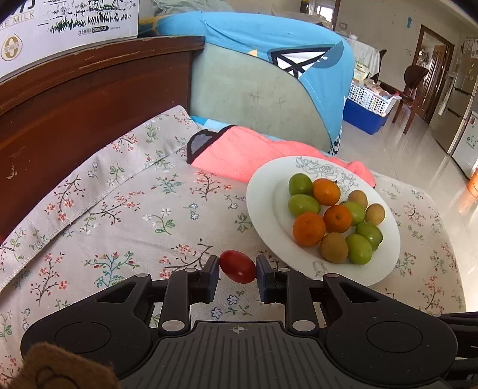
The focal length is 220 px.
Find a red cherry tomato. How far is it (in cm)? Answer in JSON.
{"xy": [236, 265], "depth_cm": 13.6}
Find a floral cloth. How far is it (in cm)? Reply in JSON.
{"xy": [103, 227], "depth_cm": 21.1}
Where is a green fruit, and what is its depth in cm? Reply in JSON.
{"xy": [361, 251], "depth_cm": 19.6}
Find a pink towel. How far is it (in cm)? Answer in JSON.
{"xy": [234, 151], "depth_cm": 30.3}
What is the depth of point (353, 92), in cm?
141.0
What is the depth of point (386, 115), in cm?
136.1
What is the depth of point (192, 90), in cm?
43.8
